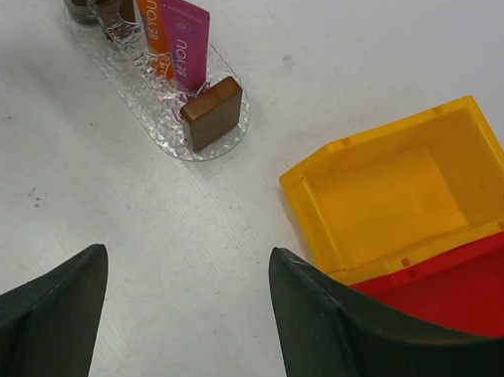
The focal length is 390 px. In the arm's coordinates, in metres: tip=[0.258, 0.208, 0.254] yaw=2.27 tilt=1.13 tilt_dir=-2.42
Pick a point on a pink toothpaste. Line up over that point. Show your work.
Pink toothpaste: at (186, 20)
Spot straight below the gripper: (202, 290)
Error right in the picture ≈ -0.007 m
Error up in the picture ≈ 0.189 m
Picture right, in the arm's axes = (cos(yaw), sin(yaw)) = (cos(2.27), sin(2.27)) = (-0.644, 0.765)
Picture up, in the arm's axes = (-sin(yaw), cos(yaw)) = (-0.765, -0.644)
Move = error right · picture right + error up · picture up = -0.007 · (-0.644, 0.765) + 0.189 · (-0.765, -0.644) = (-0.140, -0.127) m
New position = tip + move = (0.258, 0.208) + (-0.140, -0.127) = (0.118, 0.081) m
Distance to move = √((-0.140)² + (-0.127)²) = 0.189 m
Already lined up (within 0.02 m)? 0.189 ≥ 0.02, so no
